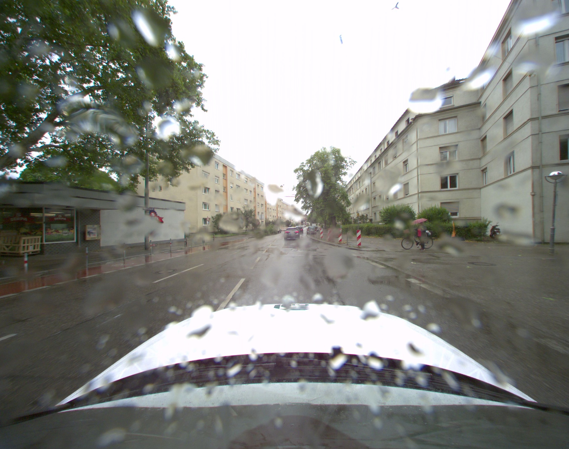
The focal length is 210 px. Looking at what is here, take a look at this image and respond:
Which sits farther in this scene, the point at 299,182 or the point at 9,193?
the point at 299,182

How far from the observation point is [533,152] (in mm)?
13461

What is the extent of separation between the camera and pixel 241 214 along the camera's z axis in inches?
1850

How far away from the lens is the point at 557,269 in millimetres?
6174

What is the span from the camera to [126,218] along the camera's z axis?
17642mm

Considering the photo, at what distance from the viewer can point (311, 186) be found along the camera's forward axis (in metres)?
40.2

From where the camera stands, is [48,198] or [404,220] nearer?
[48,198]

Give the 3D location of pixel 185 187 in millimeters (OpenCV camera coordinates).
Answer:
(-17075, -5824, 35338)

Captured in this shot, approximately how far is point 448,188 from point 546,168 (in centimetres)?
985

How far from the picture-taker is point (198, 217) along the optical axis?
1407 inches

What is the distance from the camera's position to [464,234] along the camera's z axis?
51.0 feet

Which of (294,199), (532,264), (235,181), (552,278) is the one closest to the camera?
(552,278)

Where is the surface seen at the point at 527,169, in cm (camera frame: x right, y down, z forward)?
(1563, -347, 1393)

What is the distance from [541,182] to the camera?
1322 cm

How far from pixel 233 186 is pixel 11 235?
38.3 meters

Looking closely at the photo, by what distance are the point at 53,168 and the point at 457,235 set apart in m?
30.1

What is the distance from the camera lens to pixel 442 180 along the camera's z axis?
26.1 metres

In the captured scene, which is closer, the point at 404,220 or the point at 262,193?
the point at 404,220

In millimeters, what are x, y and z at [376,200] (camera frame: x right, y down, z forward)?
(17092, -4394, 41233)

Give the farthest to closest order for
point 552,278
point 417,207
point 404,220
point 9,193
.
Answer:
point 417,207, point 404,220, point 9,193, point 552,278

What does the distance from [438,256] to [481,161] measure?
771 inches

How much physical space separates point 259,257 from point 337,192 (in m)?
30.7

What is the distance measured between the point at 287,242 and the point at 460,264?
55.7ft
